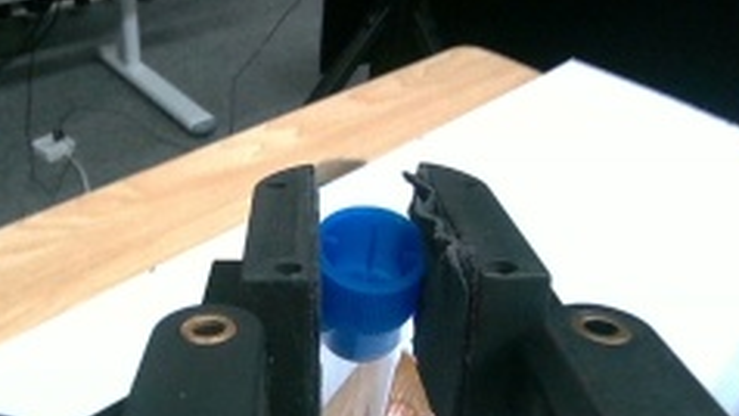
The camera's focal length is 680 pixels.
checking depth order, the point at [274, 7] or the point at [308, 66] nearer the camera? Answer: Pretty sure it's the point at [308, 66].
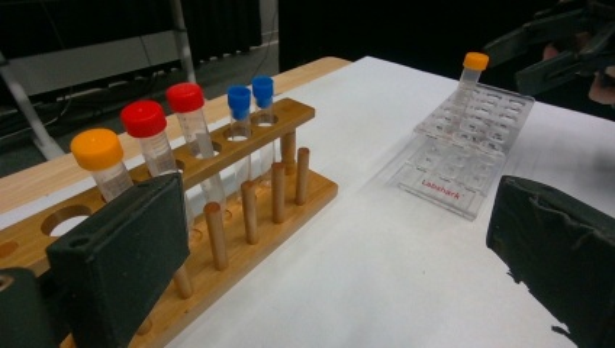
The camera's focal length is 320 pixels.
checking depth order, the point at [147, 22] or the point at [267, 228] nearer the camera? Answer: Pretty sure it's the point at [267, 228].
